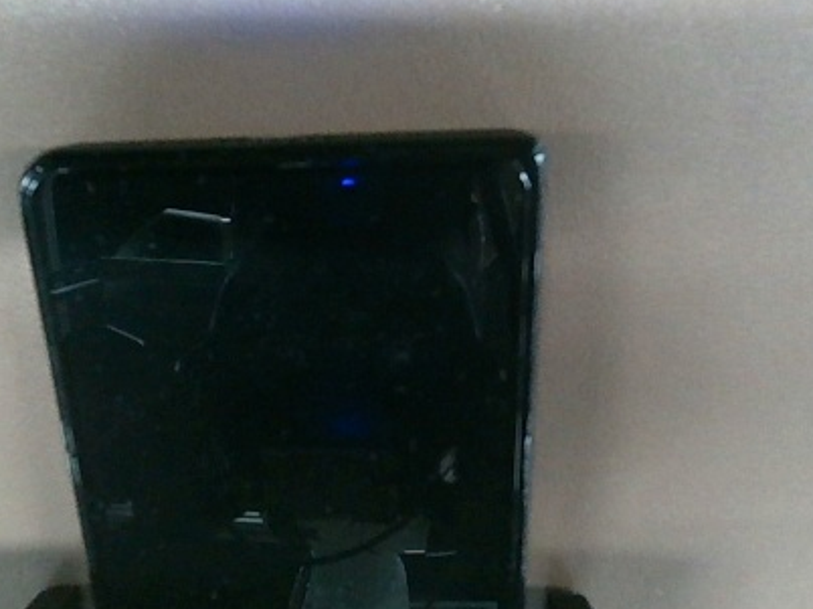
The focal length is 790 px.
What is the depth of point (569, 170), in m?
0.12
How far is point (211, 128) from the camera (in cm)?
11.2
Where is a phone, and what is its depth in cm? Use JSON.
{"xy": [286, 322], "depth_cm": 11.1}
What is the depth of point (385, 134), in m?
0.11
